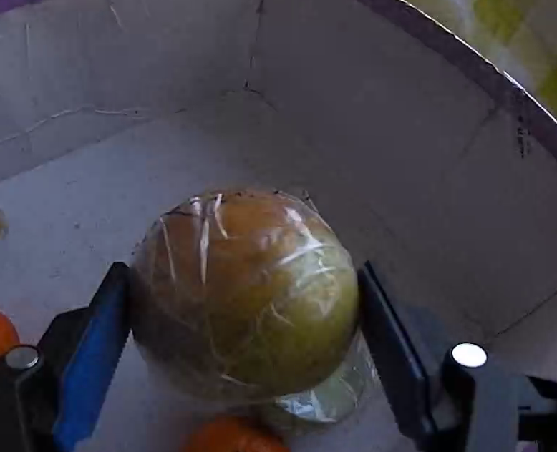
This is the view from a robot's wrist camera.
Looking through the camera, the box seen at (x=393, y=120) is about 233 mm away.
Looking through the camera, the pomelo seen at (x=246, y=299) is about 95 mm away.
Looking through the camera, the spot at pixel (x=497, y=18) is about 372 mm away.
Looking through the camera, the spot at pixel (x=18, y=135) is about 216 mm away.
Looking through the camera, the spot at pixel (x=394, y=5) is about 201 mm away.
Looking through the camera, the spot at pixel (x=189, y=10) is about 227 mm away.
